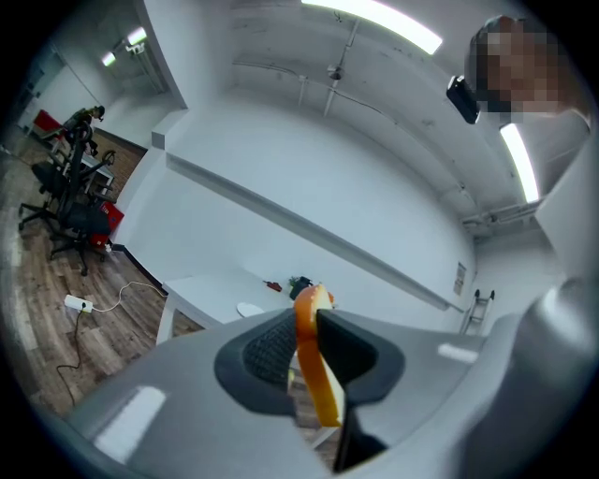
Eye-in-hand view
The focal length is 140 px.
Between the spot at pixel (182,152) and the spot at pixel (422,173), the one lying at greater depth is the spot at pixel (422,173).
Looking through the camera, the spot at pixel (373,232) is about 1.44 m away.
The camera is separated from the spot at pixel (276,172) by 1.36 m.
The distance from the camera to the spot at pixel (350,178) is 1.49 m.
The distance separating the spot at pixel (422,173) and the spot at pixel (350,178) is roughly 1.35 m.
The spot at pixel (430,277) lies at roughly 1.52 m from the camera.
Looking through the camera, the spot at pixel (240,131) is about 1.37 m away.
